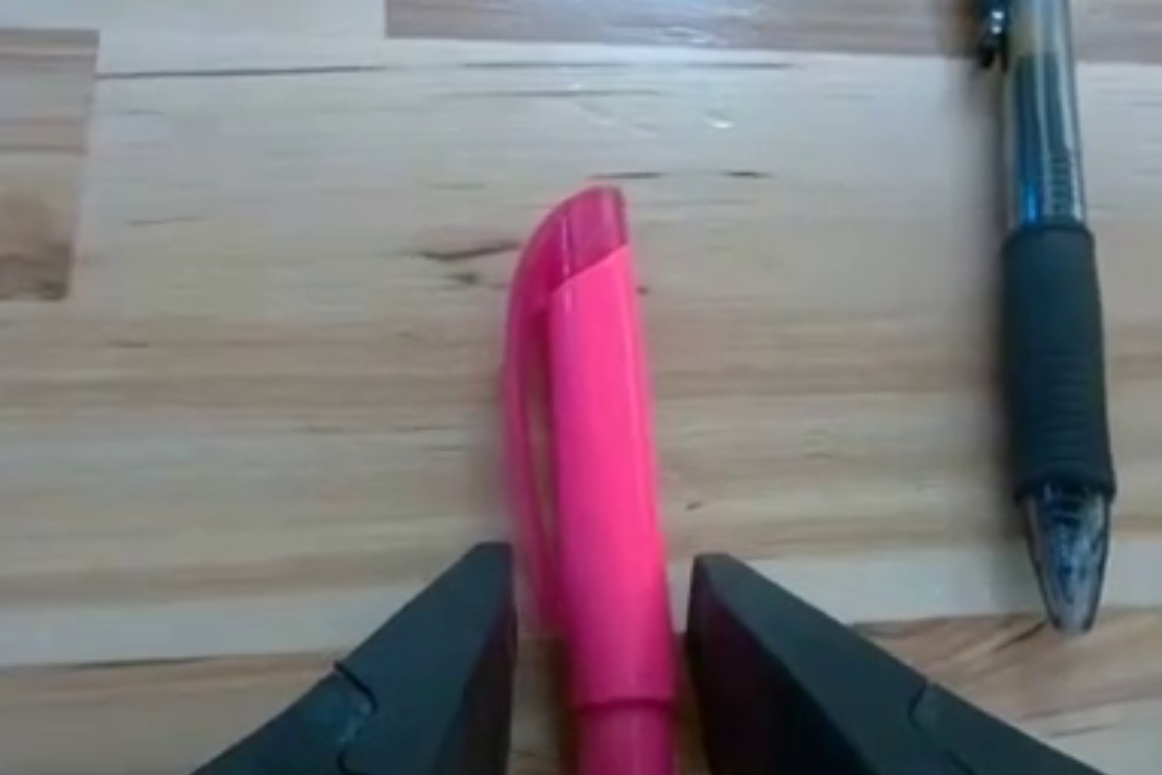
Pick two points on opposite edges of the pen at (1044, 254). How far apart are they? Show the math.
Physical size ~ 1.1 cm
Endpoints: (999, 258), (1092, 251)
Size in the image = sqrt((1092 - 999)**2 + (258 - 251)**2) = 93 px
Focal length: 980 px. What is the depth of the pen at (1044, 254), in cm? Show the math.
Distance from the camera = focal length * physical size / size in the image = 980 * 1.1 / 93 = 11.6 cm
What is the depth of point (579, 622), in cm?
9.5
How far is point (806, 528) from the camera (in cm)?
10.9
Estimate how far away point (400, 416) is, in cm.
10.1
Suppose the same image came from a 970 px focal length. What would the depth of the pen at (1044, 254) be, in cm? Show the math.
Distance from the camera = focal length * physical size / size in the image = 970 * 1.1 / 93 = 11.5 cm
